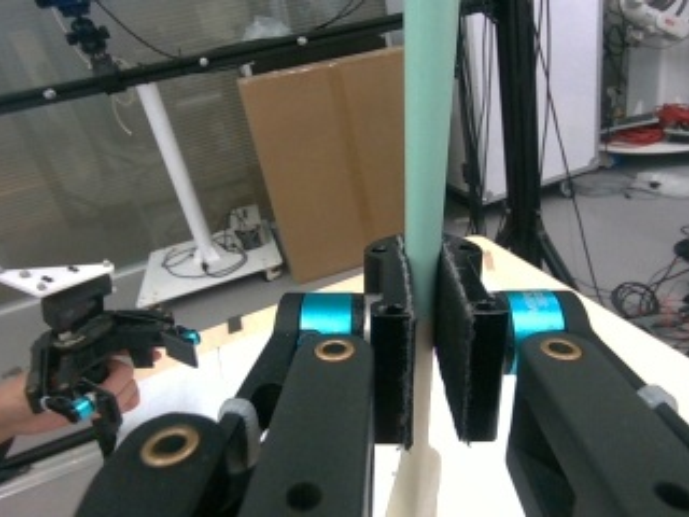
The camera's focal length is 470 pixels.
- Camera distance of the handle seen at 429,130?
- 0.08 metres
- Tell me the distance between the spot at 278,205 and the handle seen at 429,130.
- 2.00 metres
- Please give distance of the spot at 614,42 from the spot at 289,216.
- 2.08 metres
